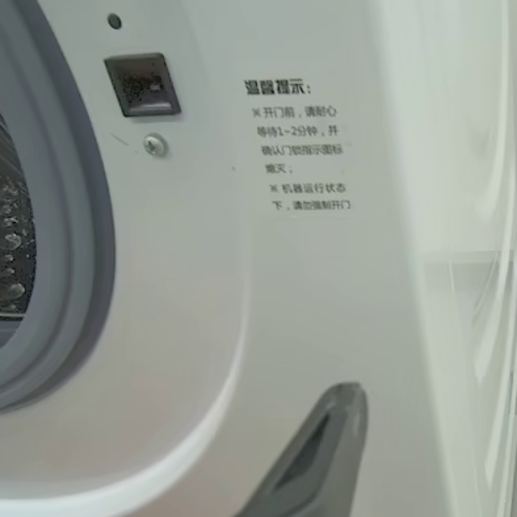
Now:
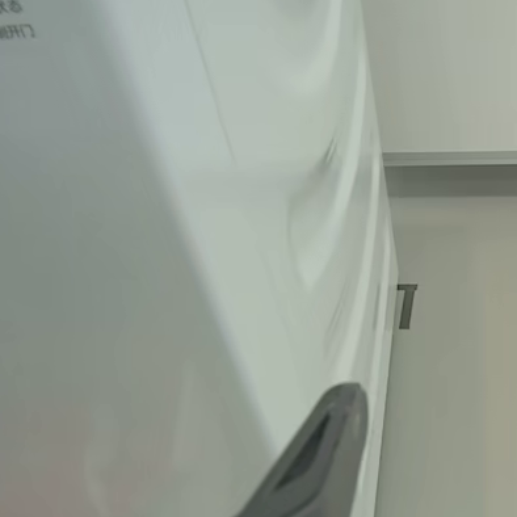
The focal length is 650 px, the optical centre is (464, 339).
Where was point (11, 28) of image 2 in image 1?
[334, 202]
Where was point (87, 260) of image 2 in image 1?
[343, 365]
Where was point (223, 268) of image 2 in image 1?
[443, 375]
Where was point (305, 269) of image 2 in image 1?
[478, 368]
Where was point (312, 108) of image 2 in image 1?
[487, 227]
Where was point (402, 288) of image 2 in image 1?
out of view
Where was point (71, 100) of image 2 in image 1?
[364, 251]
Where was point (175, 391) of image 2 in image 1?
[384, 472]
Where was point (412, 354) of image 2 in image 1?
out of view
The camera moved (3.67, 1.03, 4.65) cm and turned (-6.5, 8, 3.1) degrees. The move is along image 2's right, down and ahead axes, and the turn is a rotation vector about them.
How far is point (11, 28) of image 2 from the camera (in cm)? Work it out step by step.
Same point in image 1: (334, 202)
Lens distortion: too large to triangulate
Depth by eye ≈ 16.0 cm
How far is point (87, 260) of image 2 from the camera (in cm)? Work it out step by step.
Same point in image 1: (343, 365)
Lens distortion: small
Corrected for the turn = (343, 365) rotated by (6.5, -8, -3.1) degrees = (245, 300)
Parallax in x = 245 - 87 = 158 px
Pixels from centre = 245 - 464 = -219 px
Depth = (focal length · move right - pixels from centre · move ahead) / parallax = (650 · 3.67 - (-219) · 4.65) / 158 = (2385.5 - (-1018.35)) / 158 = 3403.85 / 158 = 21.5 cm
